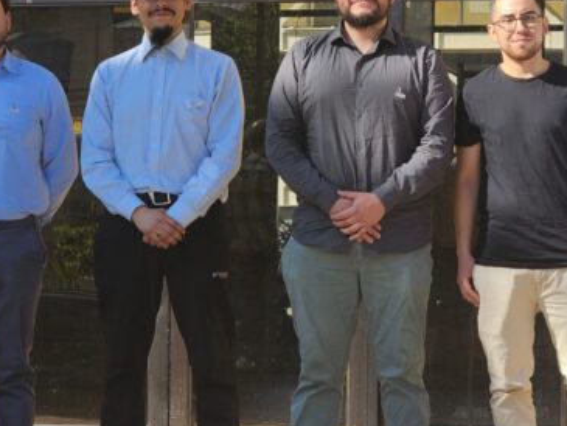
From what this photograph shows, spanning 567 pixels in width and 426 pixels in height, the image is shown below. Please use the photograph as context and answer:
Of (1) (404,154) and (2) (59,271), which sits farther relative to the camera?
(2) (59,271)

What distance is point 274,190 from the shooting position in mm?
7249

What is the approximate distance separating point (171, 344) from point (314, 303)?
6.73 ft

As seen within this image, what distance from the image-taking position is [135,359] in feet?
18.0

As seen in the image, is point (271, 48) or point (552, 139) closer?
point (552, 139)

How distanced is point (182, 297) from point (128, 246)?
0.24 m

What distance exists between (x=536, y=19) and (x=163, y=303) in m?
2.56

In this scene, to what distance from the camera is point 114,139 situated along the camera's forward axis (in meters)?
5.54

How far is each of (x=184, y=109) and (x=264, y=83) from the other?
72.1 inches

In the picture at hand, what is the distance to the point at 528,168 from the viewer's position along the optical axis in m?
5.38

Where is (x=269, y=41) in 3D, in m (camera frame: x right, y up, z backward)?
(-0.06, 0.75, -7.28)

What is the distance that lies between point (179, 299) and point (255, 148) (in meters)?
1.88

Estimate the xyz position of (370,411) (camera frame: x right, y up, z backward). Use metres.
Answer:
(0.37, -0.85, -7.19)

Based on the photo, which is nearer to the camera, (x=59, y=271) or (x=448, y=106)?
(x=448, y=106)

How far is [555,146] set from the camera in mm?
5378

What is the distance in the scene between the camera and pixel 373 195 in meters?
5.20

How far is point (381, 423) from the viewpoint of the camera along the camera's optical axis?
722cm

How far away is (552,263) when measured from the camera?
17.5ft

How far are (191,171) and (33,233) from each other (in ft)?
1.92

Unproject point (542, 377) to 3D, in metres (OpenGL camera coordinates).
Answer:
(1.11, -0.70, -7.15)

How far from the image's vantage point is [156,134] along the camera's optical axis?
5454 mm
